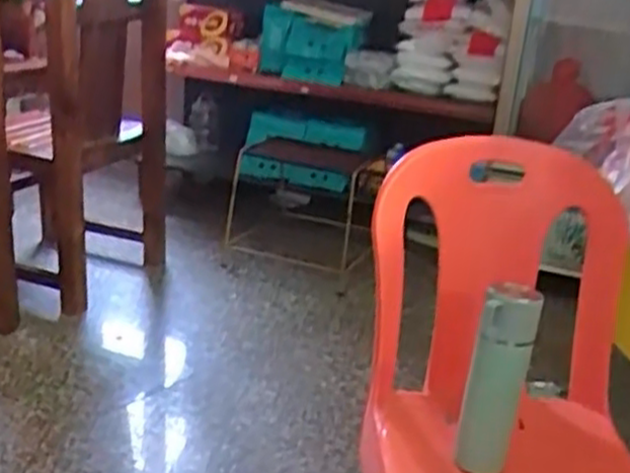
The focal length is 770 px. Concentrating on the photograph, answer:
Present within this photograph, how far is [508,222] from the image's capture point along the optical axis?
4.126ft

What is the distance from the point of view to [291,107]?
243.1 cm

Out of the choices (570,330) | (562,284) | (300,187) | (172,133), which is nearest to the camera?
(570,330)

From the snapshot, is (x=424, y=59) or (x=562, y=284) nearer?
(x=562, y=284)

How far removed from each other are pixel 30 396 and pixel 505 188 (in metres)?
1.03

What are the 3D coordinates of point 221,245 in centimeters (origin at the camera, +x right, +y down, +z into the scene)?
(-27.2, 2.6, 223.9)

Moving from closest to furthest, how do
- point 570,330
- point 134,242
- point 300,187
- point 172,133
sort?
point 570,330
point 134,242
point 300,187
point 172,133

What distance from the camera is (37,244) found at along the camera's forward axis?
233.6cm

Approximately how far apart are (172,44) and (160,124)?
605mm

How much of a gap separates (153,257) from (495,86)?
106.6 cm

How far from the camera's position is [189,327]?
1879 millimetres

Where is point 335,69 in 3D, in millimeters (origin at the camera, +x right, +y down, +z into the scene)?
(67, -537, 2501)

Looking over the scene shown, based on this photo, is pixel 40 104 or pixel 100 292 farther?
pixel 40 104

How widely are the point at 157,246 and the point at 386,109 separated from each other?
0.77 m

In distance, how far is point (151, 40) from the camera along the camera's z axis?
208.4 centimetres

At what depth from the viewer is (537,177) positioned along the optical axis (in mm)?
1130

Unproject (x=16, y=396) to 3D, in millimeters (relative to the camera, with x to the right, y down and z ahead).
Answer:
(-593, 318, 1523)

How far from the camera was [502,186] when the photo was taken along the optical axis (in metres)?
1.16

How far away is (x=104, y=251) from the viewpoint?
212.5 centimetres

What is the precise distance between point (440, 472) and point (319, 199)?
159.9 cm

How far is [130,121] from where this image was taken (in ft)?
6.85

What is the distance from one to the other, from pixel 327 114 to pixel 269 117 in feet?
0.72

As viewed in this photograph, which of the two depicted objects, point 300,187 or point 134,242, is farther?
point 300,187
